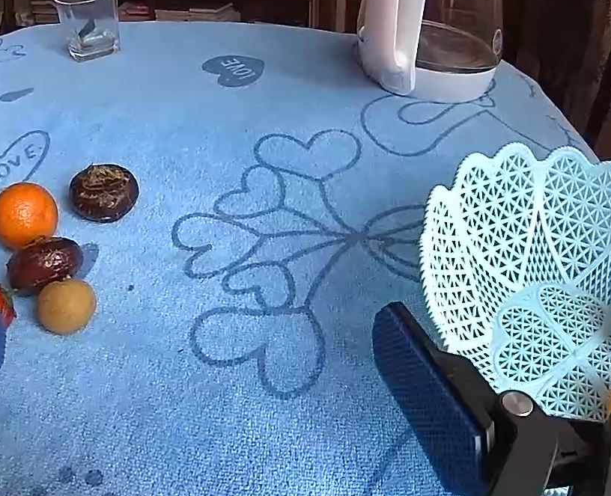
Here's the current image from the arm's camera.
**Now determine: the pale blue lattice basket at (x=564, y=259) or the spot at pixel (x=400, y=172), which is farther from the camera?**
The spot at pixel (x=400, y=172).

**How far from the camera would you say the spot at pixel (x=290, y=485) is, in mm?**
Around 159mm.

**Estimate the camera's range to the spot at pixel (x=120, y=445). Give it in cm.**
Around 16.0cm.

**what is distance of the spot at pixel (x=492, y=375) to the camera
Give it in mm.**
Around 200mm.

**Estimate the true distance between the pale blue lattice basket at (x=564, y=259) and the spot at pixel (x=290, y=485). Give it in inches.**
Around 7.9in.

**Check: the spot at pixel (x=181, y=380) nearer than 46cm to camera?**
Yes.

